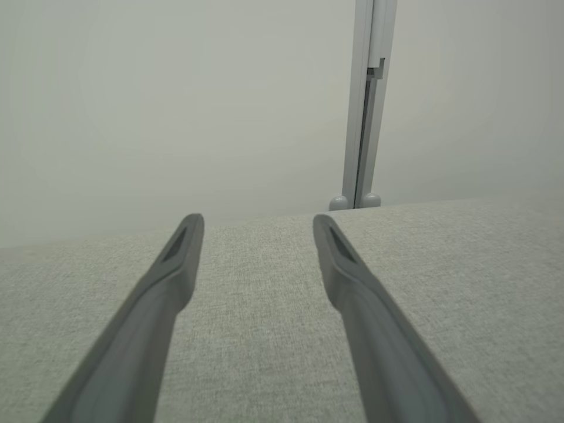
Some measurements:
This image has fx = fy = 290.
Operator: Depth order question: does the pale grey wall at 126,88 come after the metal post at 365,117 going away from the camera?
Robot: no
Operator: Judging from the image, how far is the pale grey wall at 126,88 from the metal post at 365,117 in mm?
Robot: 447
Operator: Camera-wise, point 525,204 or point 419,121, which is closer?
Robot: point 525,204
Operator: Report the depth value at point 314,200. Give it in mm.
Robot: 634
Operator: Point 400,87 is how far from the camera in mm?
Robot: 545
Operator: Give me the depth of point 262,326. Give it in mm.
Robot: 174
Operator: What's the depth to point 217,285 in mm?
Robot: 210
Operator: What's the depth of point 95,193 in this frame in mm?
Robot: 558
